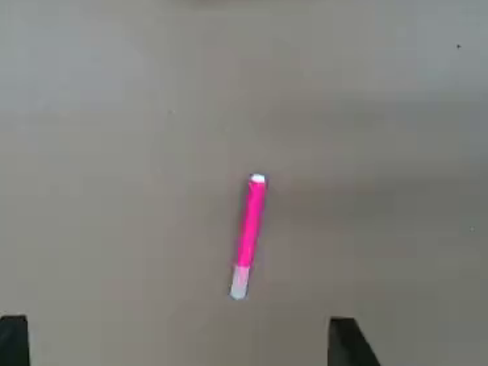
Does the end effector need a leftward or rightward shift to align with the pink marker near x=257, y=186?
Right.
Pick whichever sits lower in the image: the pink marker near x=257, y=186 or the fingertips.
The fingertips.
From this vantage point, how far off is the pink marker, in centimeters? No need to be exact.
Approximately 52 centimetres.
